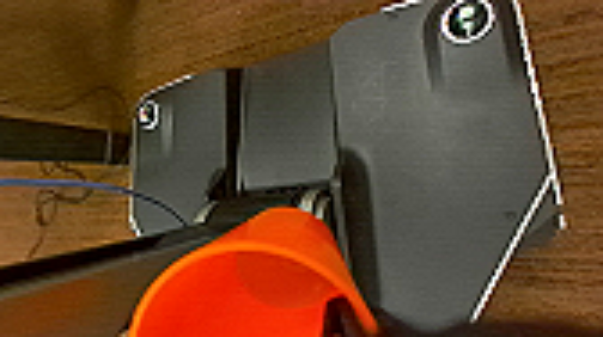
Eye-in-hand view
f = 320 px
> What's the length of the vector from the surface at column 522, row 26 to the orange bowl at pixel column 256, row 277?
0.408 metres
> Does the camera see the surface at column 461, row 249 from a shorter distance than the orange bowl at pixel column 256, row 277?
nope
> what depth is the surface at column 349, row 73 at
0.456 metres
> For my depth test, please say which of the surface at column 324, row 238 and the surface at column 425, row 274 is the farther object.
the surface at column 425, row 274
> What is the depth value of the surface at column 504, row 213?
0.353 metres
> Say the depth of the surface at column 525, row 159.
0.352 metres
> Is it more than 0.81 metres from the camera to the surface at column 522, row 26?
nope
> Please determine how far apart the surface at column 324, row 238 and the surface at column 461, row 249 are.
0.288 metres
